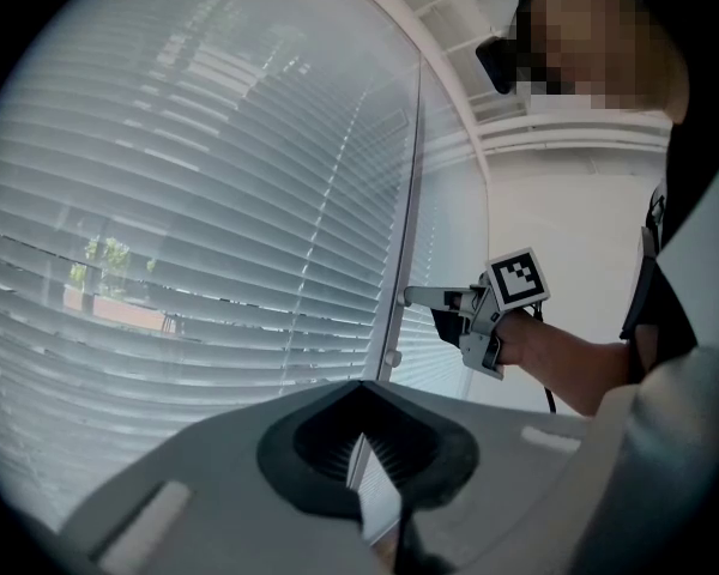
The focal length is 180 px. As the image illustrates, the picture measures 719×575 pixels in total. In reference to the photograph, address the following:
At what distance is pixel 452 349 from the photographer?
0.656m

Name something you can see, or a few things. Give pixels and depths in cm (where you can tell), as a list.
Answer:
- thin rod (403, 259): 34.0 cm
- white wall (572, 222)

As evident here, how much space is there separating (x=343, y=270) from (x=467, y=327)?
0.653 feet

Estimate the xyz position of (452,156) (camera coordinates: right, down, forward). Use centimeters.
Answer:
(39.7, -56.3, 62.7)

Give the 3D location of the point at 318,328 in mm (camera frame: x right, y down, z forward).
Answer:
(-56, 56, 237)

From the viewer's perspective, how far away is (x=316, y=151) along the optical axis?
21.6 centimetres

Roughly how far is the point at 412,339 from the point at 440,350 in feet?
0.720

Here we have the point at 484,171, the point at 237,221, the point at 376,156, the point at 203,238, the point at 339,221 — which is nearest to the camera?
the point at 203,238

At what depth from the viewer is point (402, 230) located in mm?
345

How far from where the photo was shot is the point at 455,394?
2.680 feet

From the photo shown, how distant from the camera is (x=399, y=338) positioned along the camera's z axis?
37.3 cm

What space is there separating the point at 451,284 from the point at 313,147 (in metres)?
0.575

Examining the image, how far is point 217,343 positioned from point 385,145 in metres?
0.432

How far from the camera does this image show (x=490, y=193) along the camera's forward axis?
1.248 meters

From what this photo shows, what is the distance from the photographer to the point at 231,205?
0.508 ft

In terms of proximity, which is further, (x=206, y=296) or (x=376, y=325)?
(x=376, y=325)

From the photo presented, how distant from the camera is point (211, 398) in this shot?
0.467 feet

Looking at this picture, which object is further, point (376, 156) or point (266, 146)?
point (376, 156)
